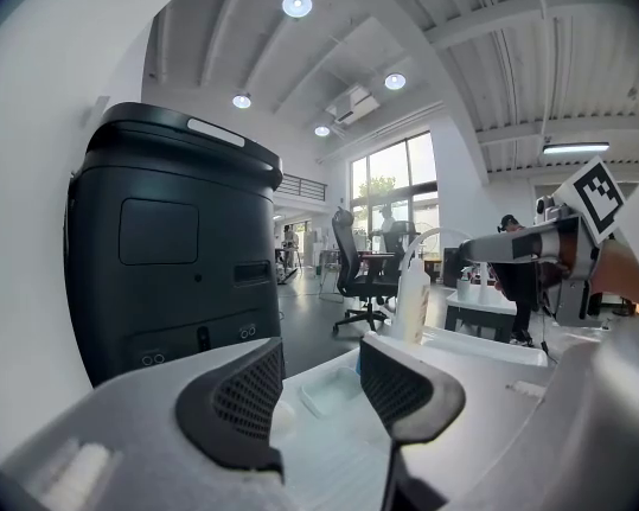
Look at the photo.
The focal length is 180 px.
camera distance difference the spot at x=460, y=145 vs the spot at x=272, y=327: 263 cm.
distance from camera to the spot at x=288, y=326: 175 cm.
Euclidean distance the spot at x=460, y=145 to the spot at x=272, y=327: 517 cm.
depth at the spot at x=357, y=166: 609 cm.
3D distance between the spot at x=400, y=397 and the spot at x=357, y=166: 702 cm.
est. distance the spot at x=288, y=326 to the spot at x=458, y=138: 523 cm.
